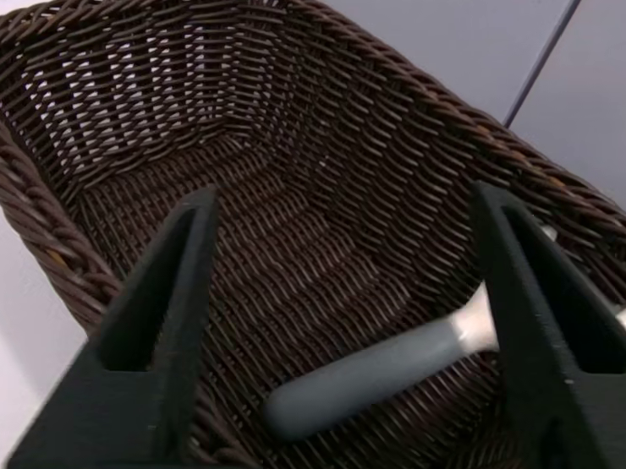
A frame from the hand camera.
The spot at pixel column 129, row 32 is how far from the camera? A rough figure will do. Answer in a sentence.
Looking through the camera, the spot at pixel column 129, row 32 is about 278mm away.

distance from camera to the spot at pixel column 406, row 164? A rough figure will do. Answer in a sentence.
The image puts the spot at pixel column 406, row 164 at a depth of 283mm.

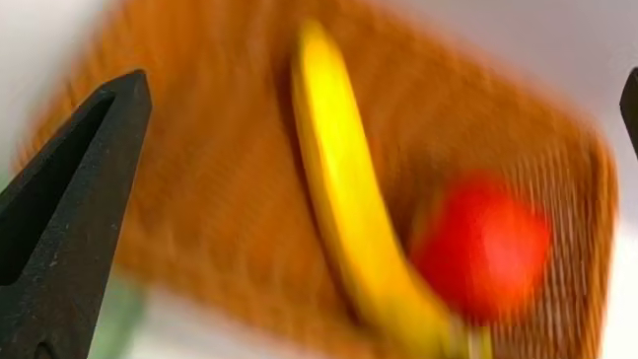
The spot at pixel column 493, row 63 is how far from the camera? A rough figure will do. Answer in a sentence.
Looking through the camera, the spot at pixel column 493, row 63 is about 377mm away.

distance from camera to the spot at pixel column 396, row 234? A rough figure will do. Answer in a sentence.
The image puts the spot at pixel column 396, row 234 at a depth of 371mm.

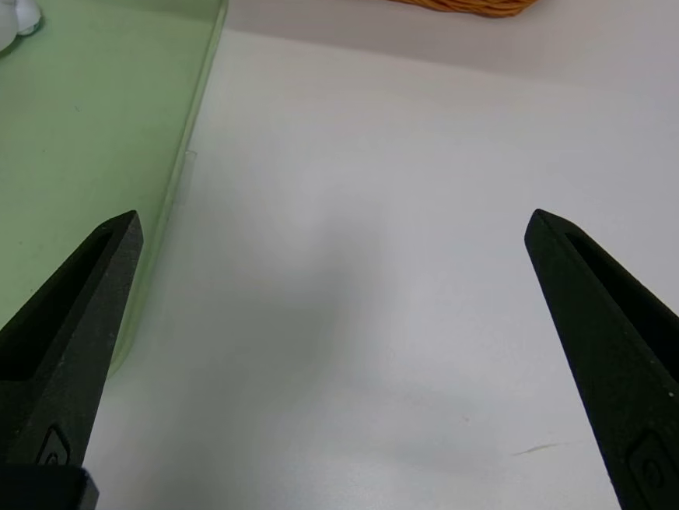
The spot at pixel column 82, row 154 is how far from the camera? A rough figure will do. Answer in a sentence.
Looking through the camera, the spot at pixel column 82, row 154 is about 259mm away.

distance from camera to the spot at pixel column 292, row 405? A rough figure will do. Answer in a sentence.
The image puts the spot at pixel column 292, row 405 at a depth of 238mm.

